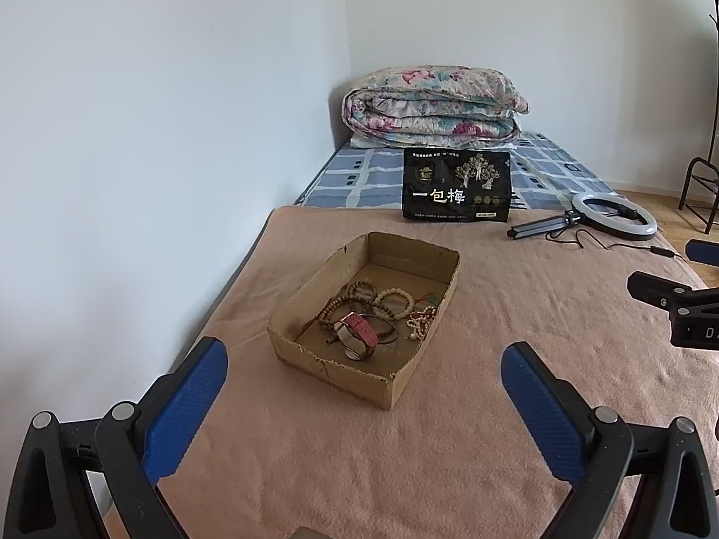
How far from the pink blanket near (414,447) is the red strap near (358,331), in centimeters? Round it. 14
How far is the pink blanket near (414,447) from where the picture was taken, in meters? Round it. 0.30
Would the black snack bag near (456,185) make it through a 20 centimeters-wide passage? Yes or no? Yes
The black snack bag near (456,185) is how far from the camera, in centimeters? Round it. 67
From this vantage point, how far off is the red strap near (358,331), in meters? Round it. 0.37
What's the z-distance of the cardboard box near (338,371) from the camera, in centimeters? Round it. 33
